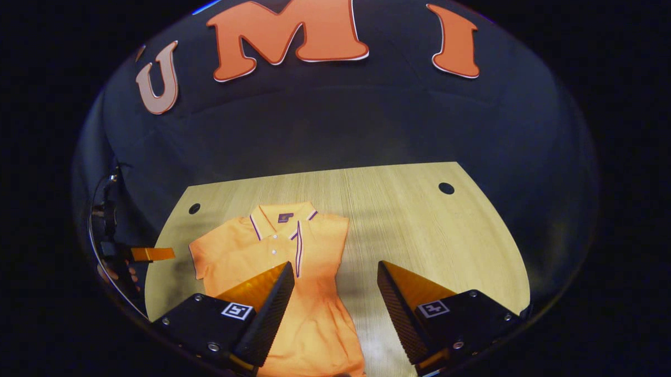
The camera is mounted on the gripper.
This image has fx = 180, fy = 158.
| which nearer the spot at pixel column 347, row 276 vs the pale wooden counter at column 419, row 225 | The spot at pixel column 347, row 276. |
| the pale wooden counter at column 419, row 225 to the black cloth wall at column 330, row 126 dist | 34.6 centimeters. |
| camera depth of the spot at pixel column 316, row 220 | 42.8 centimeters. |
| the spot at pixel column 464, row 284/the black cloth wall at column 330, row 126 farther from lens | The black cloth wall at column 330, row 126. |
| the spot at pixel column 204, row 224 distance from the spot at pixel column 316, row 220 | 36.0 centimeters. |
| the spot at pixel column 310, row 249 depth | 36.5 centimeters. |
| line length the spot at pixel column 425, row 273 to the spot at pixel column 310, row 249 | 25.2 centimeters. |
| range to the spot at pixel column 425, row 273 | 28.3 centimeters. |
